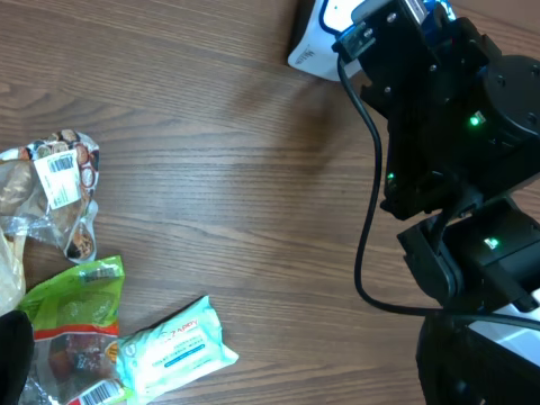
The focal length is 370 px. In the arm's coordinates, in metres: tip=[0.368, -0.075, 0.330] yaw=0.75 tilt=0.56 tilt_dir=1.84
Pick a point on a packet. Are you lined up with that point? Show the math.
Packet: at (174, 353)
Spot straight below the gripper: (136, 242)
Error right in the picture ≈ 0.042 m
Error up in the picture ≈ -0.121 m
Picture right, in the arm's axes = (cos(yaw), sin(yaw)) = (cos(0.75), sin(0.75)) = (0.732, 0.682)
Picture up, in the arm's axes = (-sin(yaw), cos(yaw)) = (-0.682, 0.732)
Move = error right * picture right + error up * picture up = 0.042 * (0.732, 0.682) + (-0.121) * (-0.682, 0.732) = (0.113, -0.060) m
Target = tip + move = (0.368, -0.075) + (0.113, -0.060) = (0.481, -0.135) m
Distance to move = sqrt(0.113^2 + (-0.060)^2) = 0.128 m
Lined up (within 0.02 m)? 0.128 >= 0.02, so no
